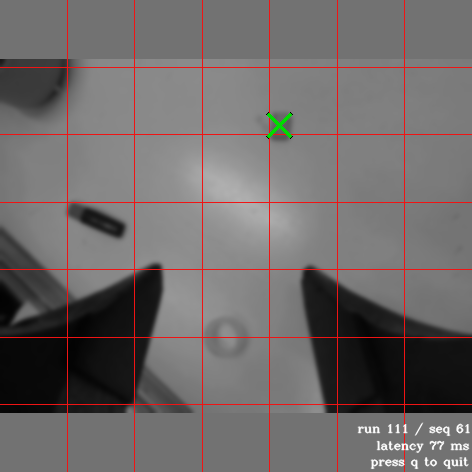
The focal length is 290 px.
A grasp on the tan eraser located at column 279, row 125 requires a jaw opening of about 24 mm.
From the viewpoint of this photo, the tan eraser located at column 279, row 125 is 378 mm away.
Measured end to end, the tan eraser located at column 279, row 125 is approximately 35 mm.
